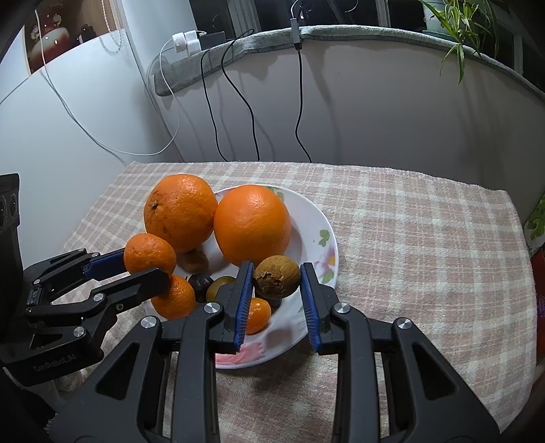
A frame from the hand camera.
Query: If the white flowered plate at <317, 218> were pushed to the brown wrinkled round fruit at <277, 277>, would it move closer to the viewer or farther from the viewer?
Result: Closer.
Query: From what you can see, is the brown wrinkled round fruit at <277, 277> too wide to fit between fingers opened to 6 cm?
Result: No.
